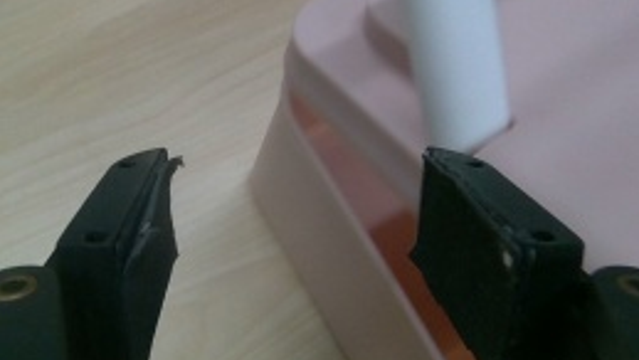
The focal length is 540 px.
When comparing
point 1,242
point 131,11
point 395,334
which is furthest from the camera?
point 131,11

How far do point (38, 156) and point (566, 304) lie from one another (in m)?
0.277

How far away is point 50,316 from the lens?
6.0 cm

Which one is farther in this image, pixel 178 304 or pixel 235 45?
pixel 235 45

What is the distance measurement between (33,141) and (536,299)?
0.918 feet

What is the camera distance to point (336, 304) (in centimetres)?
26.1

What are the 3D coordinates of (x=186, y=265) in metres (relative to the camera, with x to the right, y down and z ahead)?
(-0.073, 0.046, 0.287)

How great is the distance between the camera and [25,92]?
0.286m

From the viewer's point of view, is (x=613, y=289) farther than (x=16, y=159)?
No

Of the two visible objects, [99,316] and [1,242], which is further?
[1,242]

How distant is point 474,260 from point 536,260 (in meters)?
0.012

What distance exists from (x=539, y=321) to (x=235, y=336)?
9.00 inches

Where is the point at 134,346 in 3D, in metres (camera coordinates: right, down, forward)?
(-0.027, 0.024, 0.075)

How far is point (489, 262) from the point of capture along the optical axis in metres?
0.081

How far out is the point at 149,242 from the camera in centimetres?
8.3

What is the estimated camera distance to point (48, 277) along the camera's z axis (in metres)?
0.066

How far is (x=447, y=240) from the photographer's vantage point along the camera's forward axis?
0.094m

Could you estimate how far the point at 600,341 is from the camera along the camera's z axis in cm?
6.9

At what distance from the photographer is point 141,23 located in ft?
1.033

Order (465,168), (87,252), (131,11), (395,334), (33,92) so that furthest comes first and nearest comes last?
1. (131,11)
2. (33,92)
3. (395,334)
4. (465,168)
5. (87,252)

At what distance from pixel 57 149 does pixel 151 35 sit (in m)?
0.089

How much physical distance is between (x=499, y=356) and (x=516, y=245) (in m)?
0.017

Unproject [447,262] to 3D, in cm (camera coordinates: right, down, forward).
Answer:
(2.1, 1.4, 9.4)
